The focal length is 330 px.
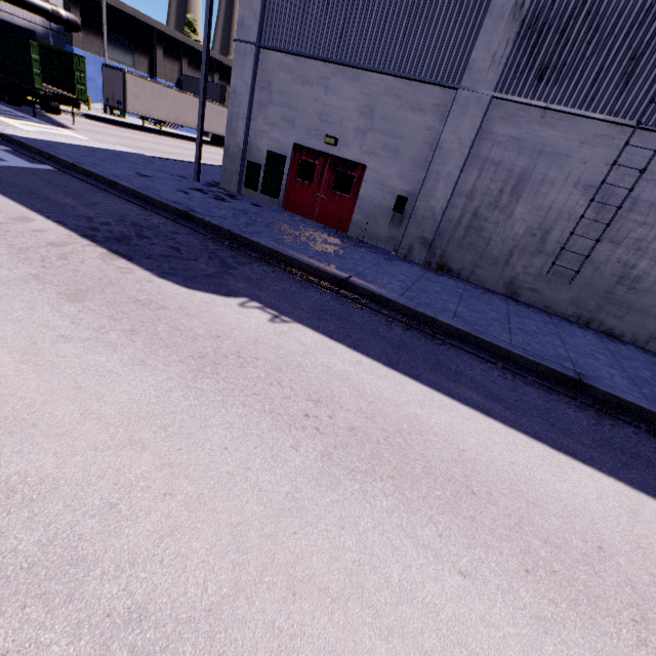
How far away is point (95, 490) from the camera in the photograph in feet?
8.23

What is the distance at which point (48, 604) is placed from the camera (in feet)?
6.26

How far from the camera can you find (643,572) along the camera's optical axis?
3.17 m

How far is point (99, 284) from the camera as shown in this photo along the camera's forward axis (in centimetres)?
509

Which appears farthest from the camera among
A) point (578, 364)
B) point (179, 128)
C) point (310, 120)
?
point (179, 128)

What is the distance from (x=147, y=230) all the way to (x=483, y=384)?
793cm

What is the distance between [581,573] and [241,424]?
347 cm

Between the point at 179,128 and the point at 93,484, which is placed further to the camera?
the point at 179,128

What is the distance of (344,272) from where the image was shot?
26.5 ft

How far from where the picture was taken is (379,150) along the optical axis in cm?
1075

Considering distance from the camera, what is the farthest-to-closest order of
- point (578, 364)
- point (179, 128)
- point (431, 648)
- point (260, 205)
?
point (179, 128), point (260, 205), point (578, 364), point (431, 648)

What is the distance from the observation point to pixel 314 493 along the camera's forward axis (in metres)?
2.97

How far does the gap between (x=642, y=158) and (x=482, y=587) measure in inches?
421

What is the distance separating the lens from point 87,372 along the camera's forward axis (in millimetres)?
3496

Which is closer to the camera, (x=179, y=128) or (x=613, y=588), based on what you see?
(x=613, y=588)

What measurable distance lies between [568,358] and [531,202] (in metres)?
4.96

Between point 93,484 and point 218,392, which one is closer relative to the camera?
point 93,484

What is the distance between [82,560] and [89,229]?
6852mm

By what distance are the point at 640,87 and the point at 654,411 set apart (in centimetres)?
767

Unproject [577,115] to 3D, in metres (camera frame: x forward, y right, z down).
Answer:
(8.37, 6.37, -5.43)

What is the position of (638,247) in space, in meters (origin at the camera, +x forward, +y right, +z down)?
(8.74, 8.26, -2.14)

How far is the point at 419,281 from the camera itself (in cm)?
918

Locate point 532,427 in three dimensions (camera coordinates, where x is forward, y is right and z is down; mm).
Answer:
(4820, 3005, 1469)
